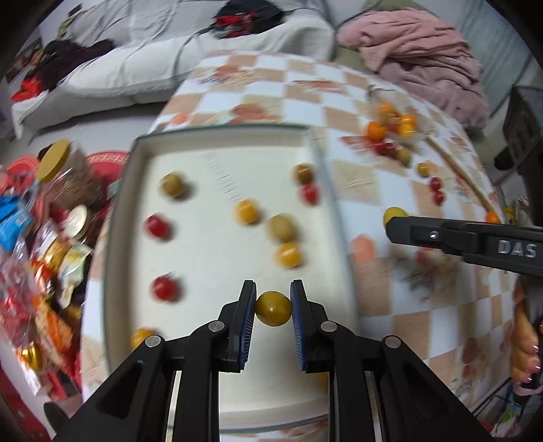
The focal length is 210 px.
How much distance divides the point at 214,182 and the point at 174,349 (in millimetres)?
178

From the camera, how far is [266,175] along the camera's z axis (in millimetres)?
224

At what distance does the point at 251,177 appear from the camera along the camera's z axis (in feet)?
0.723

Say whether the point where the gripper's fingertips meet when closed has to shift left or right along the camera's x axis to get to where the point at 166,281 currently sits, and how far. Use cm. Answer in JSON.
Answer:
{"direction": "left", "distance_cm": 8.8}

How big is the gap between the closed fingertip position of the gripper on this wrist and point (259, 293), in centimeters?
4.9

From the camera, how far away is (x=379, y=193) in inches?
9.46

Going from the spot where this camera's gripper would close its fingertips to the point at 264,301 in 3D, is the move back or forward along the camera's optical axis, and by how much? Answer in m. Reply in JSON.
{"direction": "back", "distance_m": 0.018}

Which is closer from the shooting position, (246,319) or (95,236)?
(246,319)

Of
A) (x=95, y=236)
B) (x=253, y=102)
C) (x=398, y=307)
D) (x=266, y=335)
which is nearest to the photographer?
(x=266, y=335)

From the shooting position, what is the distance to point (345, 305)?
0.163m

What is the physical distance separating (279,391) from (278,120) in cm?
32.3

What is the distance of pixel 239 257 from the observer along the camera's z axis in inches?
7.30

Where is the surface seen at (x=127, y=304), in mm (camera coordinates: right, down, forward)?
(-137, 68, 153)

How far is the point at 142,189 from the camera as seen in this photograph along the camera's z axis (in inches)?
7.89

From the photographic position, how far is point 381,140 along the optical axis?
0.263 meters

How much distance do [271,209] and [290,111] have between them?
182 mm

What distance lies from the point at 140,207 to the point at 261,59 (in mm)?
408

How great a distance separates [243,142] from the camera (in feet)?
0.763

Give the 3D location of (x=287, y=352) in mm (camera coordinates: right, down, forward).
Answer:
(12, 103, 159)

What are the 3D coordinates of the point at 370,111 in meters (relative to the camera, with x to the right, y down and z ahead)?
(0.183, -0.229, 0.319)

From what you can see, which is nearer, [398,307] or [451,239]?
[451,239]

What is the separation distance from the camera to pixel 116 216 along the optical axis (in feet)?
0.522

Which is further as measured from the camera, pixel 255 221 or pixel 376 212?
pixel 376 212

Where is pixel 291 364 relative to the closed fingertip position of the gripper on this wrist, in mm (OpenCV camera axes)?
(16, 79, 24)

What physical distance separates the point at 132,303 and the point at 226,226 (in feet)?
0.393

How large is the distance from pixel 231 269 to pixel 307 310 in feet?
0.340

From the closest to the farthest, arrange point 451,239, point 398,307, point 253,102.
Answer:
1. point 451,239
2. point 398,307
3. point 253,102
